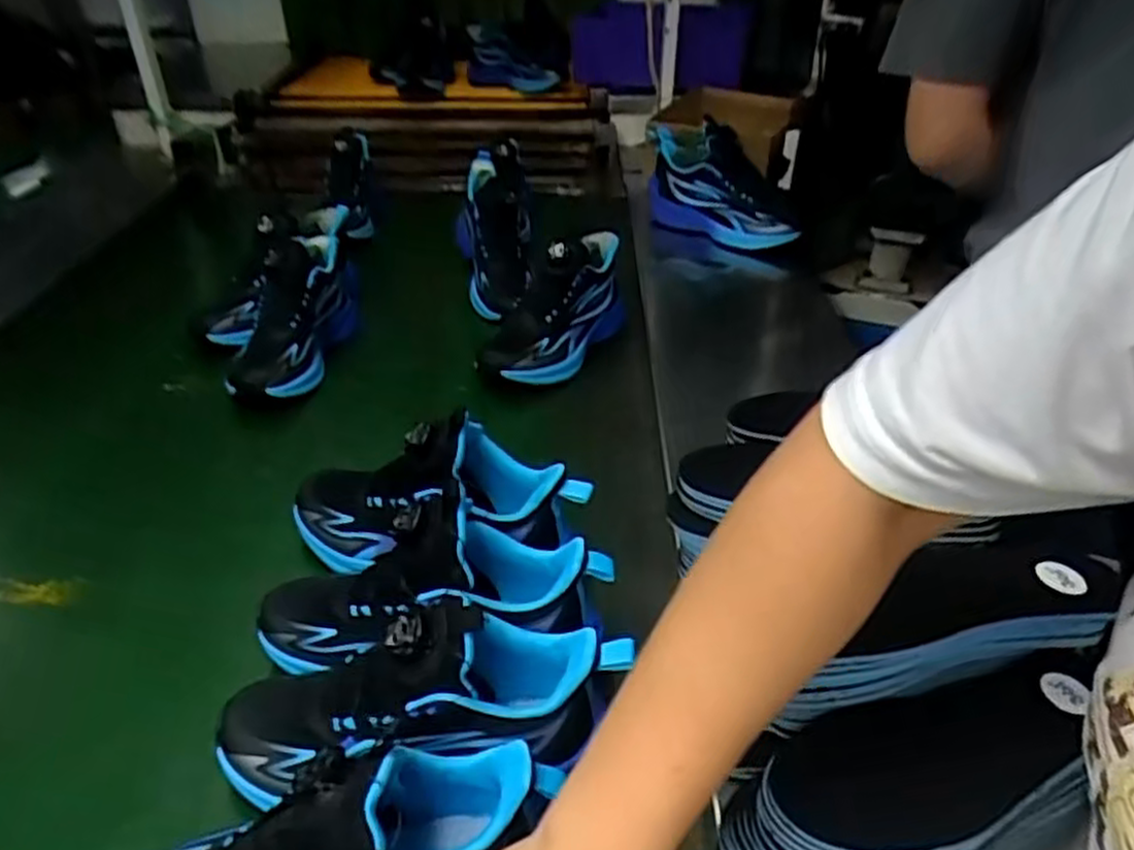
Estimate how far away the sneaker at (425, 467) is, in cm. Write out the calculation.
Edges: (293, 518), (591, 484)
Real size across the view: about 23.6 cm
Size in the image = sqrt((591 - 293)^2 + (518 - 484)^2) = 300 px
Focal length: about 790 px
Distance from the camera = focal length * real size / size in the image = 790 * 23.6 / 300 = 62.1 cm
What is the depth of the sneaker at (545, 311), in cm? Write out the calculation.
Edges: (614, 232), (516, 384)
Real size across the view: about 20.5 cm
Size in the image = sqrt((614 - 516)^2 + (384 - 232)^2) = 181 px
Distance from the camera = focal length * real size / size in the image = 790 * 20.5 / 181 = 89.5 cm
